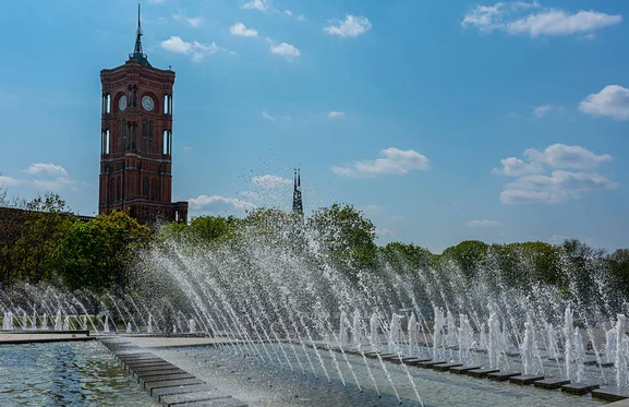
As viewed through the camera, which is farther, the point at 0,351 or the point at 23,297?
the point at 23,297

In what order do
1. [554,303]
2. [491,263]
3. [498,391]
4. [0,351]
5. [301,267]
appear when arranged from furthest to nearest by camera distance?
[491,263] > [554,303] > [301,267] > [0,351] > [498,391]

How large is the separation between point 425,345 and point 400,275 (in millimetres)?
29579

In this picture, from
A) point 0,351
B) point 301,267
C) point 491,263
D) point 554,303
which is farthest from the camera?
point 491,263

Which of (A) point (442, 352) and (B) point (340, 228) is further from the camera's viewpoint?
(B) point (340, 228)

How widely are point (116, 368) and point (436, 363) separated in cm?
722

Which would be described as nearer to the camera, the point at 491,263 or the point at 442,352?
the point at 442,352

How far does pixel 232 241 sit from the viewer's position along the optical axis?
37.3 metres

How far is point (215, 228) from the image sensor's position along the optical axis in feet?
158

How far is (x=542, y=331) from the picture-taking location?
27.7 meters

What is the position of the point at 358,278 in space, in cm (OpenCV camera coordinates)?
(324, 559, 4203)

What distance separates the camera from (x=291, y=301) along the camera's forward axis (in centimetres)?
3429

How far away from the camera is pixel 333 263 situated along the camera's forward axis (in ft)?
130

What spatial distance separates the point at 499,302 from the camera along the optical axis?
46.4 meters

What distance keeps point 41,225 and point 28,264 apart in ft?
9.22

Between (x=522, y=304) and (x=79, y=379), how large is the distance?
40878 mm

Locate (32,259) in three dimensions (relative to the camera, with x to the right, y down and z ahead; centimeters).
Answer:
(-1907, 376, 3848)

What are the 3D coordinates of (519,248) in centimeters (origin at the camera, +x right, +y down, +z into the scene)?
(2080, 455, 5738)

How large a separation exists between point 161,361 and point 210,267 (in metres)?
23.0

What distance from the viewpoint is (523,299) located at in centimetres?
4768

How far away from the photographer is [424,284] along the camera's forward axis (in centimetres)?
5194

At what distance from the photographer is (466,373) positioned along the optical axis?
12.3 metres

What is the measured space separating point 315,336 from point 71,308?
2521 centimetres
